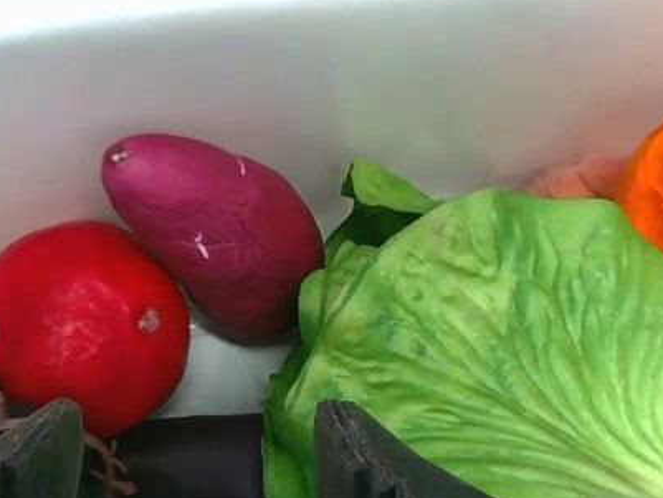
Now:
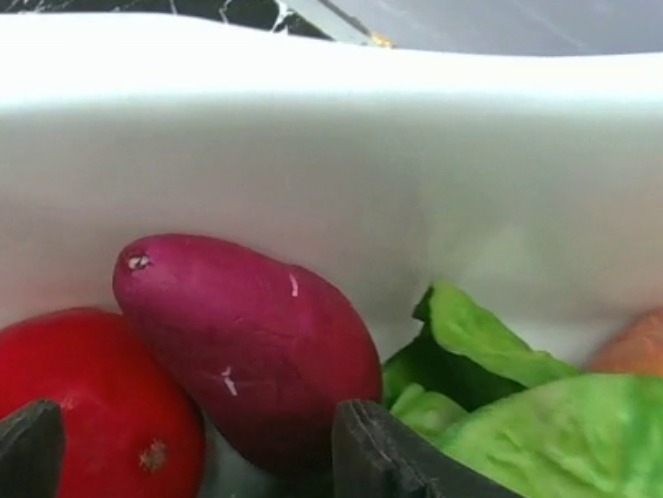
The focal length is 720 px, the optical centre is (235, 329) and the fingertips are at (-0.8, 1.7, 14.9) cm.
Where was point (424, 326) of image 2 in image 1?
[352, 200]
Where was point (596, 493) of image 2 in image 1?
[481, 279]
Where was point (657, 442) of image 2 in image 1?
[518, 235]
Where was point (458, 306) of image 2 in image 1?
[374, 174]
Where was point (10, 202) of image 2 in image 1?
[21, 119]
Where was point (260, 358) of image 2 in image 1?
[223, 225]
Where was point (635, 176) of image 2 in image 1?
[488, 48]
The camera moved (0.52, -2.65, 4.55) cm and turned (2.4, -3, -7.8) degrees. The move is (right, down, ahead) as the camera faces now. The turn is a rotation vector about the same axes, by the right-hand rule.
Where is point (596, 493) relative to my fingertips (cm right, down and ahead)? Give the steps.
In image 1: (481, 279)
Lens distortion: small
Without the rotation = (481, 279) rotated by (-2.4, 3, 7.8) degrees = (526, 346)
Parallax in y = 346 - 493 = -147 px
Pixels from centre = 346 - 329 = 17 px
Depth = (focal length * move down - pixels from centre * move ahead) / parallax = (720 * (-2.65) - 17 * 4.55) / (-147) = (-1908 - 77.35) / (-147) = -1985.35 / (-147) = 13.5 cm
Right of the camera = (x - centre x) * depth / focal length = (596 - 235) * 13.5 / 720 = 6.8 cm
Down from the camera = (y - centre y) * depth / focal length = (493 - 329) * 13.5 / 720 = 3.1 cm
From the fingertips = (right, down, depth) - fingertips = (6.8, 3.1, 13.5) - (-0.8, 1.7, 14.9) = (7.6, 1.4, -1.4) cm
Between the fingers? no
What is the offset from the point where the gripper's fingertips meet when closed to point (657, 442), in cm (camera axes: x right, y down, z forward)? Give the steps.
In image 1: (518, 235)
Lens distortion: small
Without the rotation = (518, 235) rotated by (-2.4, 3, 7.8) degrees = (570, 306)
Parallax in y = 306 - 442 = -136 px
Pixels from centre = 306 - 329 = -23 px
Depth = (focal length * move down - pixels from centre * move ahead) / parallax = (720 * (-2.65) - (-23) * 4.55) / (-136) = (-1908 - (-104.65)) / (-136) = -1803.35 / (-136) = 13.3 cm
Right of the camera = (x - centre x) * depth / focal length = (657 - 235) * 13.3 / 720 = 7.8 cm
Down from the camera = (y - centre y) * depth / focal length = (442 - 329) * 13.3 / 720 = 2.1 cm
From the fingertips = (right, down, depth) - fingertips = (7.8, 2.1, 13.3) - (-0.8, 1.7, 14.9) = (8.6, 0.4, -1.6) cm
Between the fingers? no
